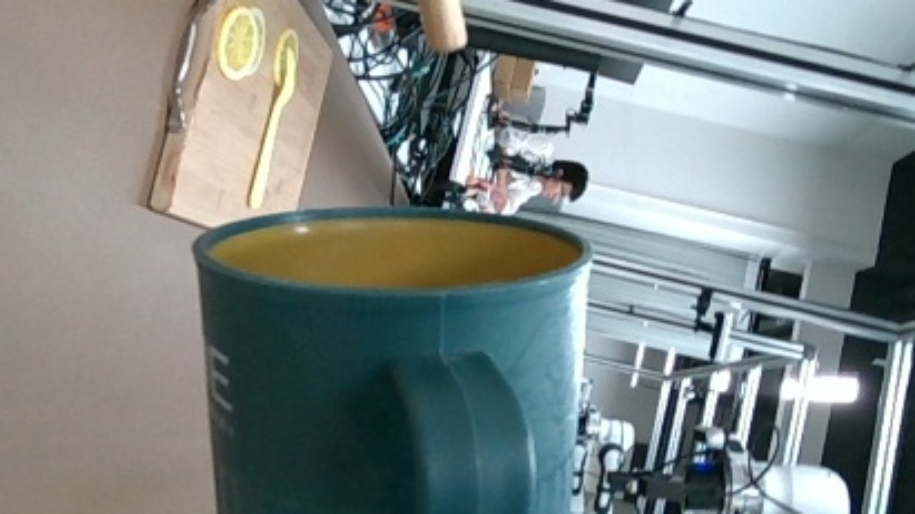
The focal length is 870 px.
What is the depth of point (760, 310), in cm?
196.8
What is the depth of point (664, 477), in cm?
127.1
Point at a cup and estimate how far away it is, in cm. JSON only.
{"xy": [397, 348], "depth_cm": 13.5}
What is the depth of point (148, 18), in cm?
60.0
